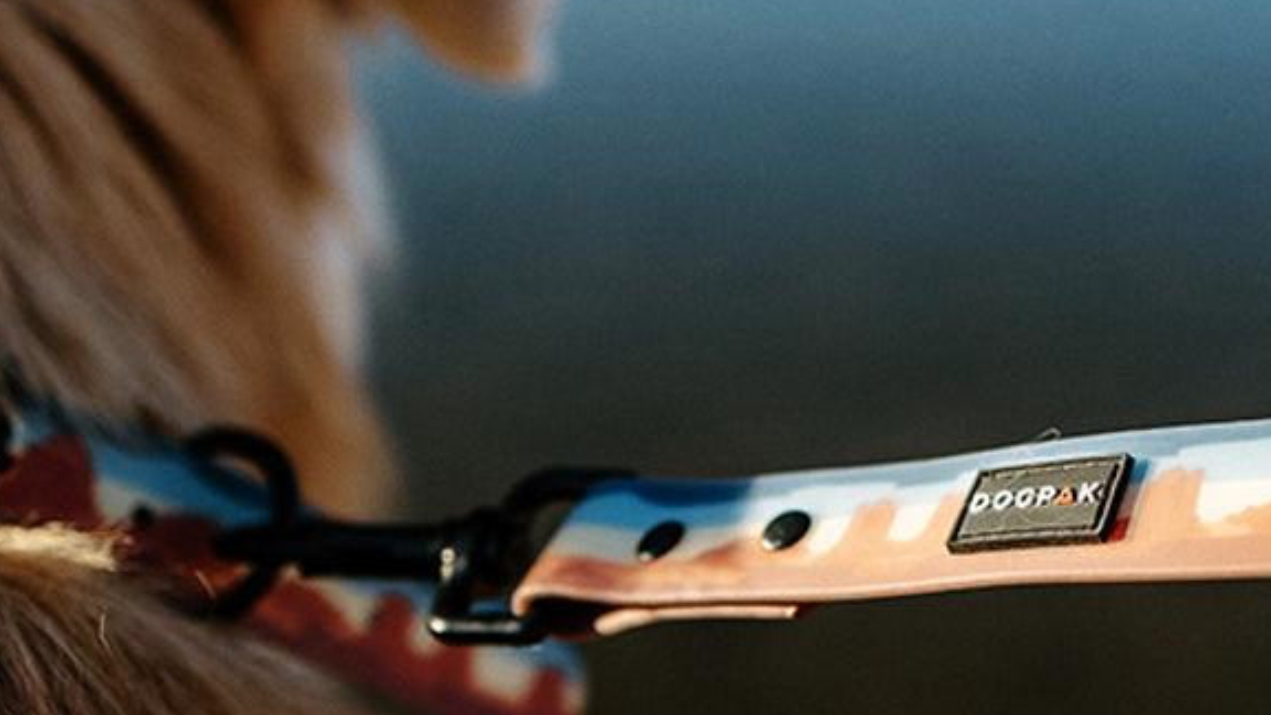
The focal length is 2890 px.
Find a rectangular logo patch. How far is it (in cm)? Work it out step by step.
Pixel: (1042, 504)
Opposite edges: (952, 532), (1126, 482)
Size in the image = sqrt((1126 - 952)^2 + (532 - 482)^2) = 181 px
True size ≈ 2.6 cm
Depth = focal length * true size / size in the image = 2890 * 2.6 / 181 = 41.5 cm
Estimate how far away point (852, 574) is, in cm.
43.8
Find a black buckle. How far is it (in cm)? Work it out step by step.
Pixel: (400, 548)
Opposite edges: (223, 530), (528, 561)
Size in the image = sqrt((528 - 223)^2 + (561 - 530)^2) = 307 px
True size ≈ 5.2 cm
Depth = focal length * true size / size in the image = 2890 * 5.2 / 307 = 49.0 cm
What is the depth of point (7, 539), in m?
0.479
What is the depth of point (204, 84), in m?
0.579
